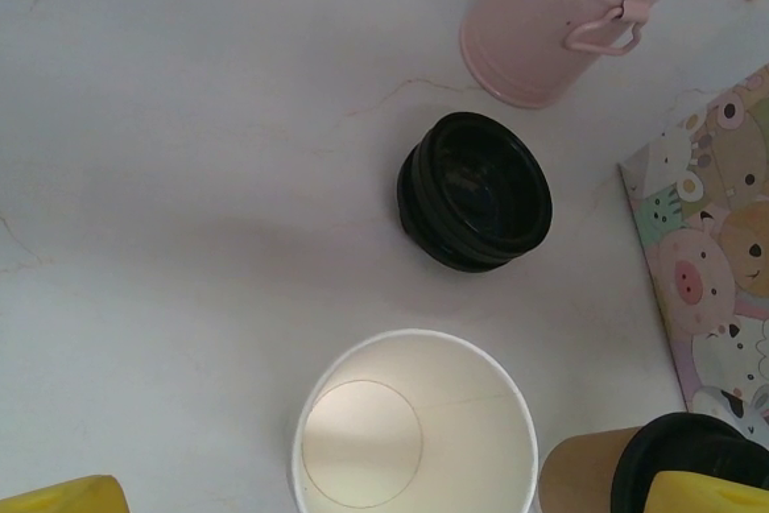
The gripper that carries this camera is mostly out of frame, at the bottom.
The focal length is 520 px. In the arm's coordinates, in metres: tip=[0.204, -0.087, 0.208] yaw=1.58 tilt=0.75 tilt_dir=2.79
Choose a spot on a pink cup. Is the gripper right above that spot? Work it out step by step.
Pink cup: pixel (534, 38)
Going straight down, the gripper lands at: (310, 473)
Offset right in the picture: about 0.142 m
Offset up in the picture: about 0.245 m
Picture right, in the arm's axes = (cos(yaw), sin(yaw)) = (cos(1.58), sin(1.58)) = (-0.009, 1.000)
Picture up, in the arm's axes = (-sin(yaw), cos(yaw)) = (-1.000, -0.009)
Move = offset right * picture right + offset up * picture up = 0.142 * (-0.009, 1.000) + 0.245 * (-1.000, -0.009) = (-0.246, 0.140) m
Target = tip + move = (0.204, -0.087) + (-0.246, 0.140) = (-0.042, 0.053) m
Distance to move = sqrt((-0.246)^2 + 0.140^2) = 0.283 m
Lined up (within 0.02 m)? 0.283 >= 0.02, so no
